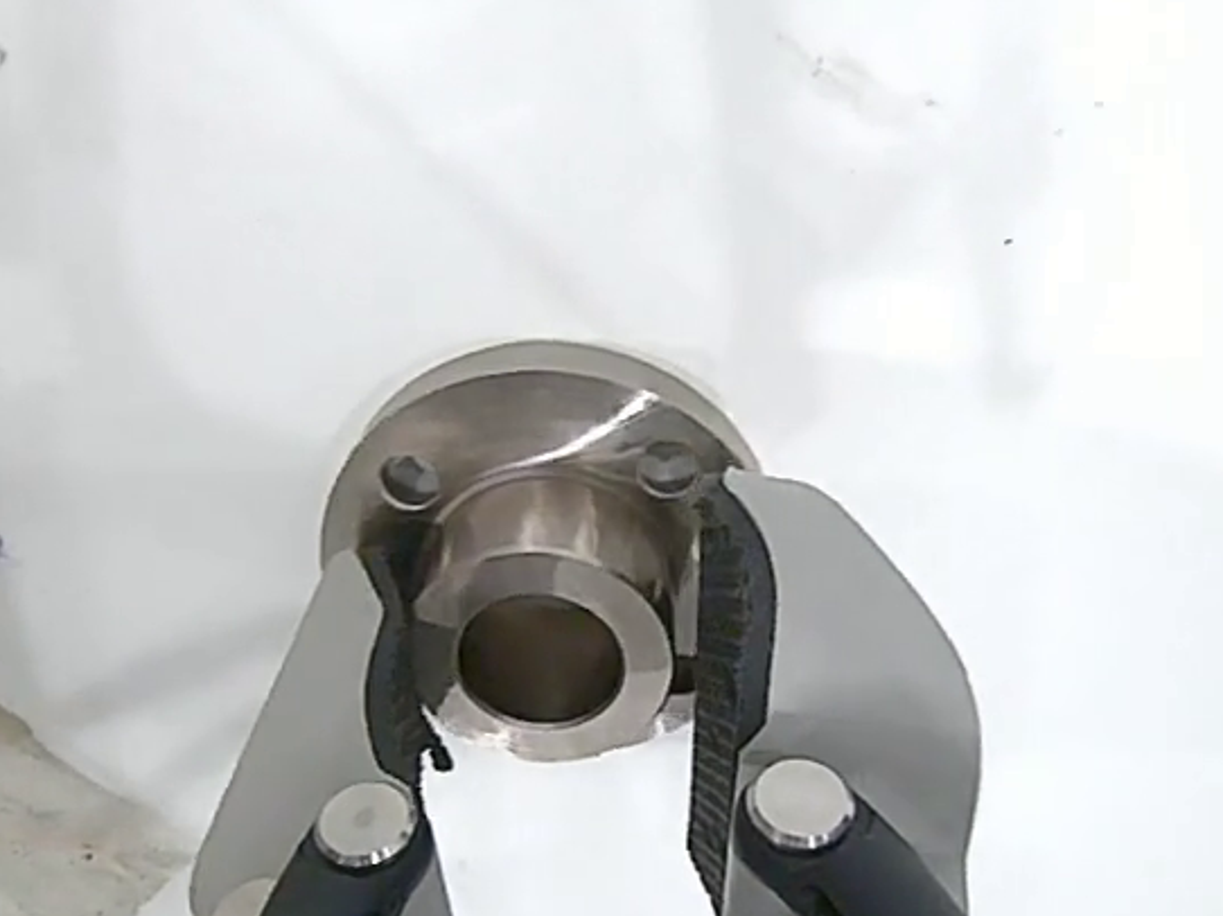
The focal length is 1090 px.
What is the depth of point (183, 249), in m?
0.12
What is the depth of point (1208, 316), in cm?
12.2
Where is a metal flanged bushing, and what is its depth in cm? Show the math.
Location: (549, 648)
Endpoints: (472, 735), (576, 347)
Apparent span = sqrt((576 - 472)**2 + (735 - 347)**2) = 402 px
Physical span ~ 4.3 cm
Depth = focal length * physical span / apparent span = 1090 * 4.3 / 402 = 11.7 cm
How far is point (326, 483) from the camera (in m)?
0.14
